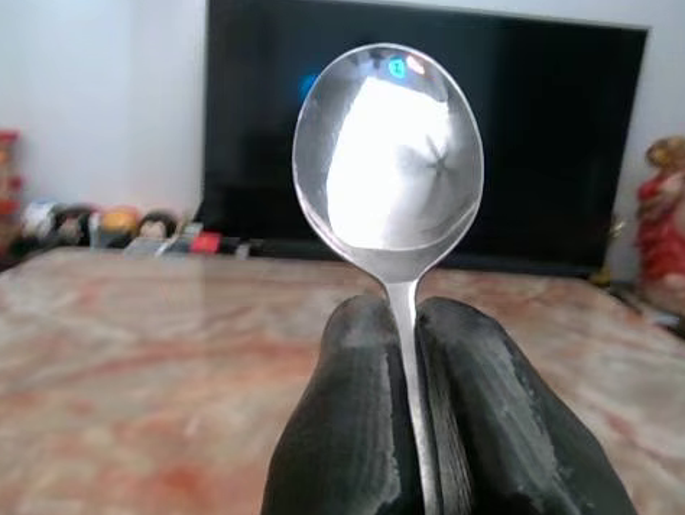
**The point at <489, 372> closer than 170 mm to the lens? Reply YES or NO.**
YES

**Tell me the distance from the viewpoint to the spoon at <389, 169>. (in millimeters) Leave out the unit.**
122

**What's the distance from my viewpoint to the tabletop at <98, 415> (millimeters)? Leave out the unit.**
439

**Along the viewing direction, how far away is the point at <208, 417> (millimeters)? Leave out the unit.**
447

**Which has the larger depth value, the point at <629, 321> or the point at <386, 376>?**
point at <629, 321>

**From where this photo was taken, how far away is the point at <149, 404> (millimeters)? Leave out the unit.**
461

